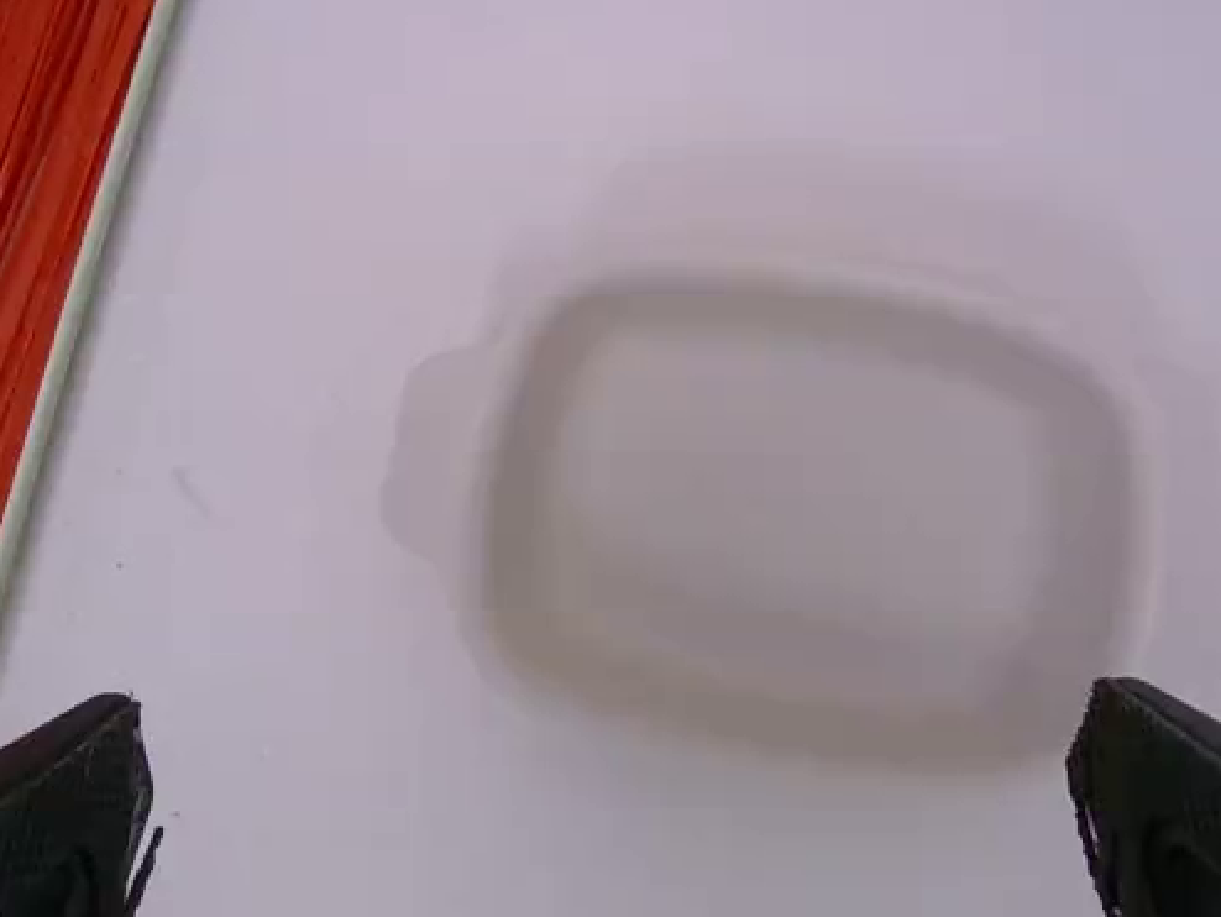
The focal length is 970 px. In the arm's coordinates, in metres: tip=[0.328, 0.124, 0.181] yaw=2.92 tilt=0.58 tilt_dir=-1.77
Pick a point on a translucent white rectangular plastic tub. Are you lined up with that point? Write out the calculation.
Translucent white rectangular plastic tub: pixel (806, 500)
Going straight down, the gripper lands at: (633, 583)
Error right in the image: about 0.056 m
Error up in the image: about 0.026 m
Image right, in the arm's axes = (cos(yaw), sin(yaw)) = (cos(2.92), sin(2.92)) = (-0.976, 0.220)
Image up, in the arm's axes = (-sin(yaw), cos(yaw)) = (-0.220, -0.976)
Move = error right * image right + error up * image up = 0.056 * (-0.976, 0.220) + 0.026 * (-0.220, -0.976) = (-0.060, -0.013) m
Target = tip + move = (0.328, 0.124) + (-0.060, -0.013) = (0.268, 0.111) m
Distance to move = sqrt((-0.060)^2 + (-0.013)^2) = 0.061 m
Lined up (within 0.02 m)? 0.061 >= 0.02, so no
